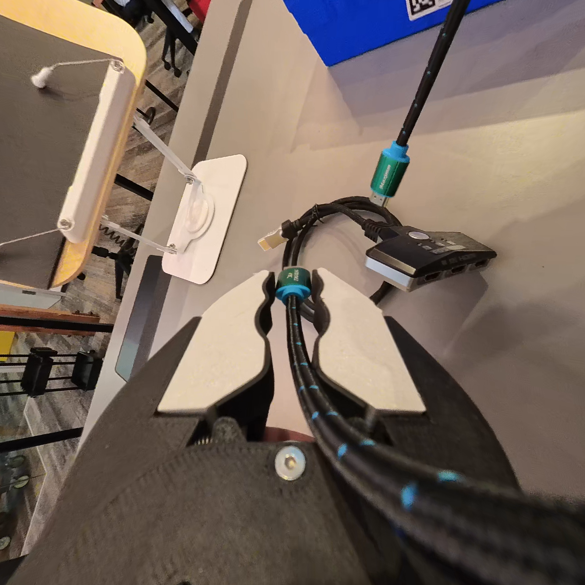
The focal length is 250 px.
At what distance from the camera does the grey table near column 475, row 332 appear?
approximately 0.191 m
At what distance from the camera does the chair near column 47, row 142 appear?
approximately 0.274 m
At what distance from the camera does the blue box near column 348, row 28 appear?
approximately 0.282 m
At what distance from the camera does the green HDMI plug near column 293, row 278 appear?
approximately 0.133 m
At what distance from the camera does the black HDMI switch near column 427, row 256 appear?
approximately 0.156 m
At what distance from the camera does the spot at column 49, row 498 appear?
approximately 2.142 m
